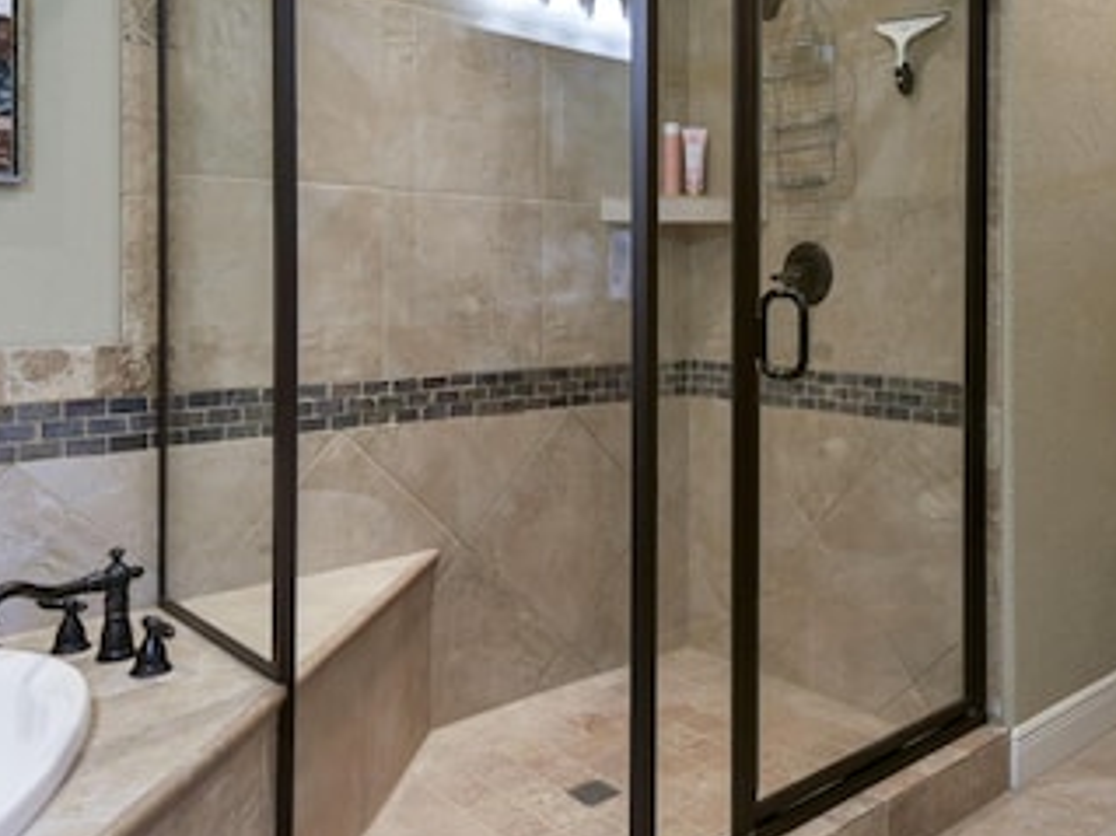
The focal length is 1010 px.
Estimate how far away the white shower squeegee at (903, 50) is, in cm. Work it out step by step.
Edge pixels: (910, 15), (910, 95)
Actual size ≈ 19.8 cm
Size in pixels = 95 - 15 = 80 px
Distance = focal length × actual size / size in pixels = 1010 × 19.8 / 80 = 250.0 cm
